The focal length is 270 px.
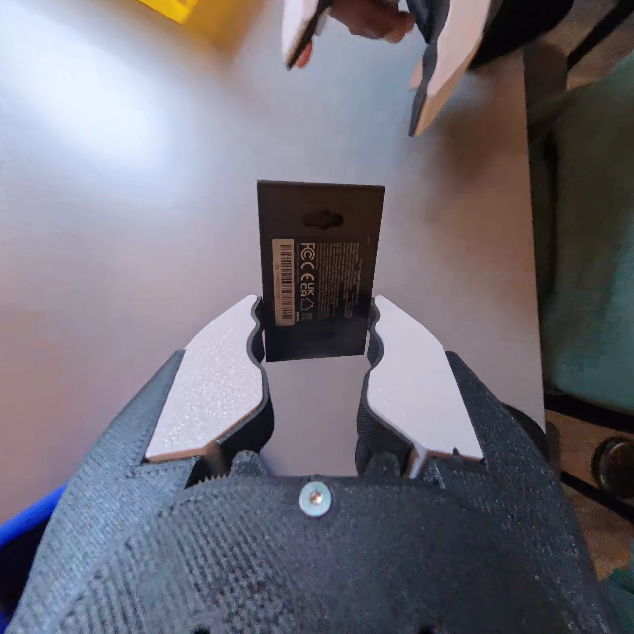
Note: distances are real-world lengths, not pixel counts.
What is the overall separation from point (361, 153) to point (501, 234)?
0.17 meters

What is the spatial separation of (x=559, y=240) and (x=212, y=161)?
0.36m

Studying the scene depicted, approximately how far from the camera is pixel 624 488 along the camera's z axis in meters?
1.08

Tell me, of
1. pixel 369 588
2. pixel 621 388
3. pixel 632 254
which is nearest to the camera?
pixel 369 588

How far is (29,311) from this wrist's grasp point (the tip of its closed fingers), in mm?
278

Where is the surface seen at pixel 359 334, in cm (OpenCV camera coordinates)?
(2.2, 0.9, 13.9)

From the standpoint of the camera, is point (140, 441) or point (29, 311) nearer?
point (140, 441)

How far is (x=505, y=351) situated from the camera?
27.8 centimetres

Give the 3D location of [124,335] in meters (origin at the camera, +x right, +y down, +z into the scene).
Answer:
(-0.179, 0.017, 0.248)

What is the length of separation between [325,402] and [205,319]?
0.14 m

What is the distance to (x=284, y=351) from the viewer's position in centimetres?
13.6

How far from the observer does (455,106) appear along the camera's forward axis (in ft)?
0.94

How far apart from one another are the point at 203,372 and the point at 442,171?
311 millimetres

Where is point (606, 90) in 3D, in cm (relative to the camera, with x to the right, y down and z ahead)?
(26.7, -20.9, 24.5)

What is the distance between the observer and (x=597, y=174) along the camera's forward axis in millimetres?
245

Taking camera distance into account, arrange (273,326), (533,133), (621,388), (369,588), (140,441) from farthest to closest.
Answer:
(533,133)
(621,388)
(273,326)
(140,441)
(369,588)

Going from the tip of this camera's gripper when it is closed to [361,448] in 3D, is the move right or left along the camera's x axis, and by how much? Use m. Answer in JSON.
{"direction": "right", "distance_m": 0.042}

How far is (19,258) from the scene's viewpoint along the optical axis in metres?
0.24

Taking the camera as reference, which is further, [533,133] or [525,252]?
[533,133]

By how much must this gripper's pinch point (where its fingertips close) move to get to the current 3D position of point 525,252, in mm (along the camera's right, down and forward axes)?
(223, -60, 140)

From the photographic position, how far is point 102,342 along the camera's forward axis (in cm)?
24.6

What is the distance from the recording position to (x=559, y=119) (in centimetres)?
27.9

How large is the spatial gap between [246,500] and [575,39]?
125.6 centimetres

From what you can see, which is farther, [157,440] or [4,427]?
[4,427]

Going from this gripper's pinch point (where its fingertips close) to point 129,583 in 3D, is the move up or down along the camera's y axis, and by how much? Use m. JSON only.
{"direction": "down", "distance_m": 0.049}

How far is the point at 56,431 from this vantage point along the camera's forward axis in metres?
0.24

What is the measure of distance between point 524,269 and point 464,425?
294 mm
